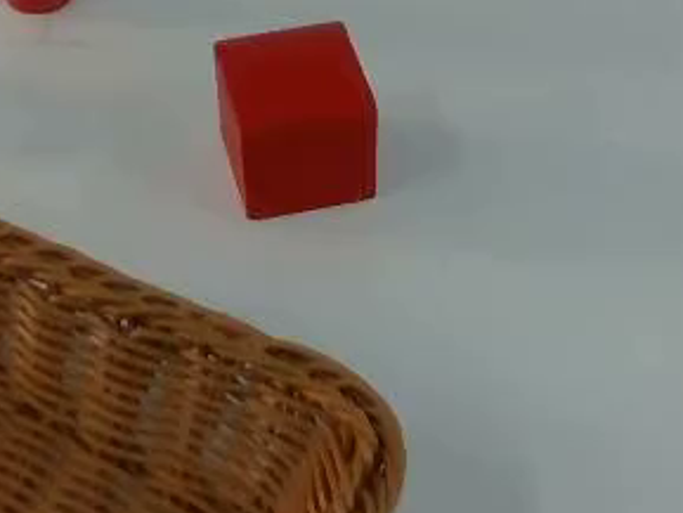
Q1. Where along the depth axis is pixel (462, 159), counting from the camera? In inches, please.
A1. ~21.6 in.

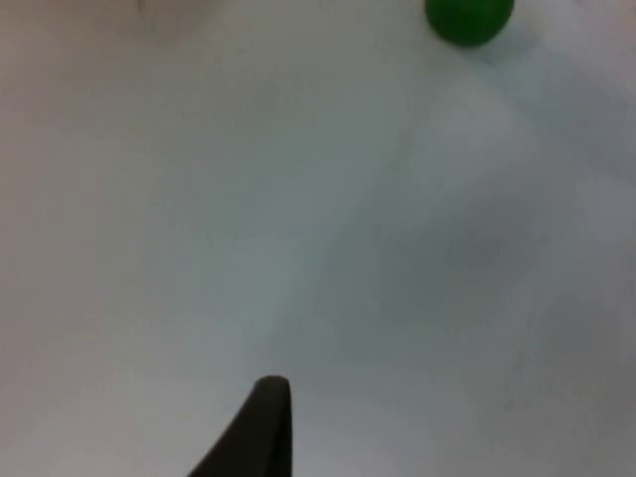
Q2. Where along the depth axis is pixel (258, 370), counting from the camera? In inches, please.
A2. ~10.8 in.

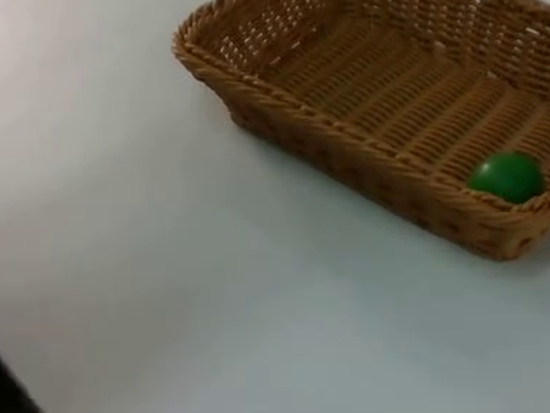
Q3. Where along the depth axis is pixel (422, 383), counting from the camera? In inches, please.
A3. ~17.8 in.

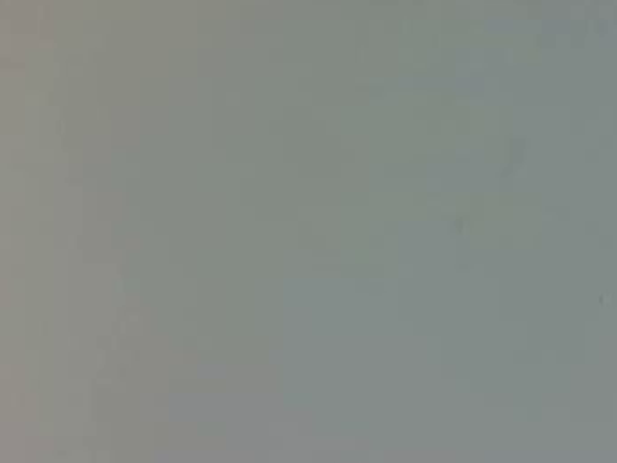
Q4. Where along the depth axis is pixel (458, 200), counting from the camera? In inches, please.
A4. ~21.0 in.

